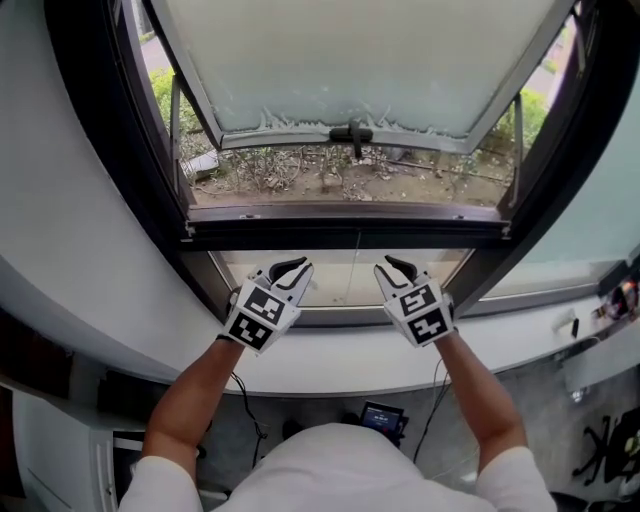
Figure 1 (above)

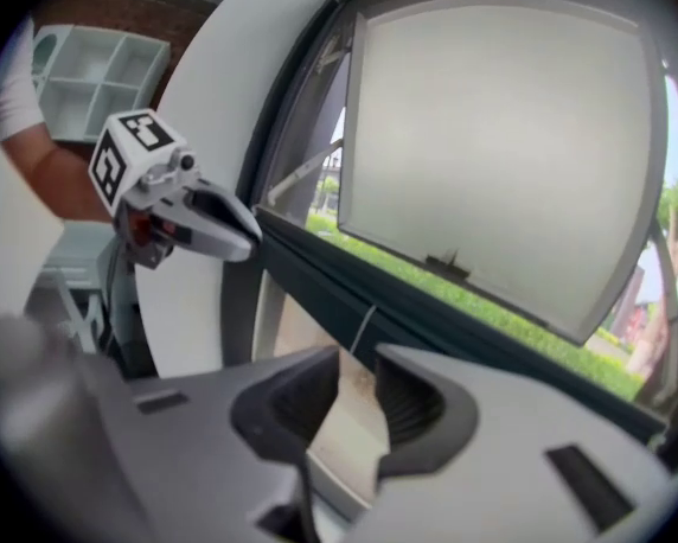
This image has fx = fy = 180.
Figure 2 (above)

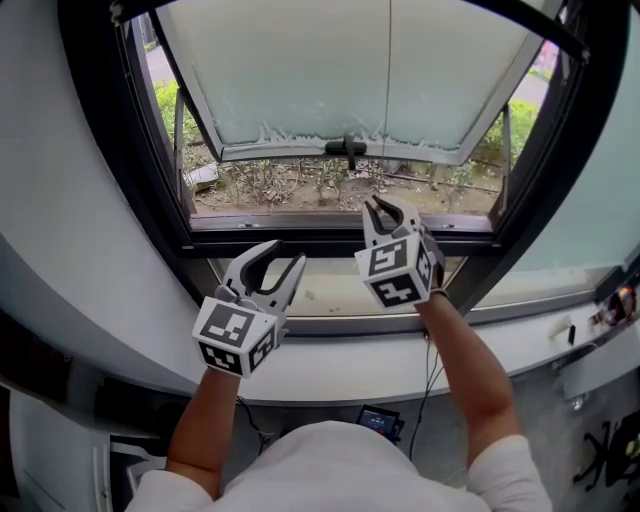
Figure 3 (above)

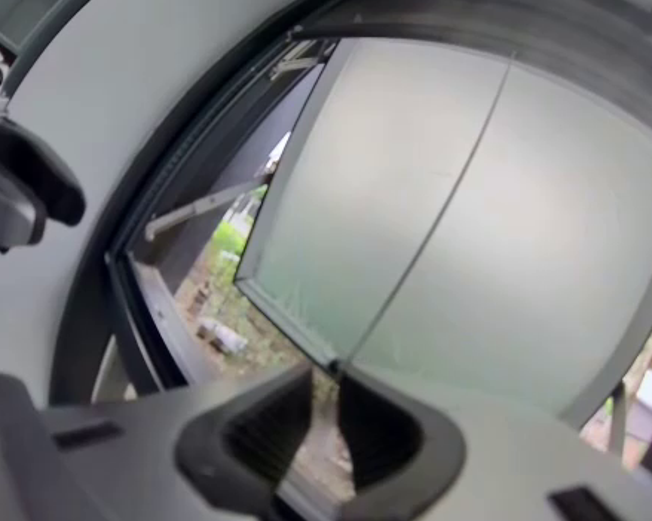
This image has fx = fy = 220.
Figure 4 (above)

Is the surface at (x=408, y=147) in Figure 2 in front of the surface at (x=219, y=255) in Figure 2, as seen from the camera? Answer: no
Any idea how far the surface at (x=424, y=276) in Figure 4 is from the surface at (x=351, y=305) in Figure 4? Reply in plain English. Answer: ~15.7 cm
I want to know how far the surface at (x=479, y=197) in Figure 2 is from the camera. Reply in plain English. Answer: The depth is 31.7 cm.
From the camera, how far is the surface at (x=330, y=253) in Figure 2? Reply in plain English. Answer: That's 23.7 cm.
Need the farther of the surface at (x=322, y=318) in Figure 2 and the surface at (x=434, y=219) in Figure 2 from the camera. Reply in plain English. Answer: That's the surface at (x=434, y=219) in Figure 2.
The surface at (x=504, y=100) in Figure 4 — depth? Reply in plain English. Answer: It's 29.3 cm away.
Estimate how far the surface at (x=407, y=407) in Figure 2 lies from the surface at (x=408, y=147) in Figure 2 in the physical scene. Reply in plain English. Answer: Estimated: 53.4 cm.
